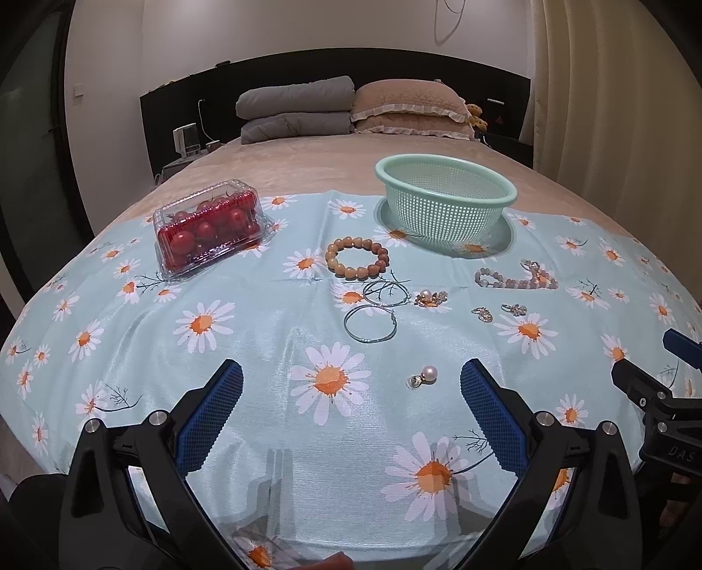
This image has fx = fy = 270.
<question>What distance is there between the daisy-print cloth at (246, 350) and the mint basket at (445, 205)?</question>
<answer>25.1 cm</answer>
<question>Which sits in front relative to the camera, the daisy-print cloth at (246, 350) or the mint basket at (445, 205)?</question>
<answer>the daisy-print cloth</answer>
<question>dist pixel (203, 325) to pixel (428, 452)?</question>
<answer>21.5 cm</answer>
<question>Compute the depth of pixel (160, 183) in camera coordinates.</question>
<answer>163.9 cm</answer>
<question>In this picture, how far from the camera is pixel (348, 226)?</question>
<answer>36.9 cm</answer>
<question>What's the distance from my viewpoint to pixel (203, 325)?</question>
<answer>22.4 cm</answer>
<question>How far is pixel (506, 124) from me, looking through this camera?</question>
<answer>148.2 cm</answer>
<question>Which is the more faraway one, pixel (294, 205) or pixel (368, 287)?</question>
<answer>pixel (294, 205)</answer>
